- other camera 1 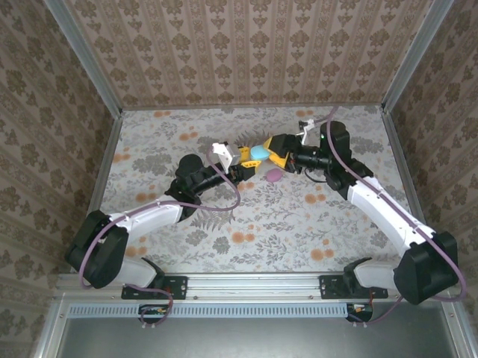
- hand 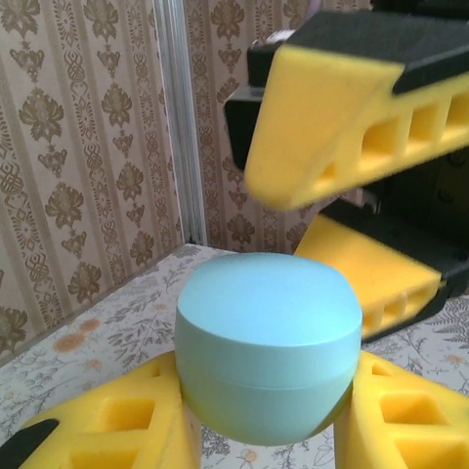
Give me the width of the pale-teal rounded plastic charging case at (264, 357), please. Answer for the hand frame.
1.4 in
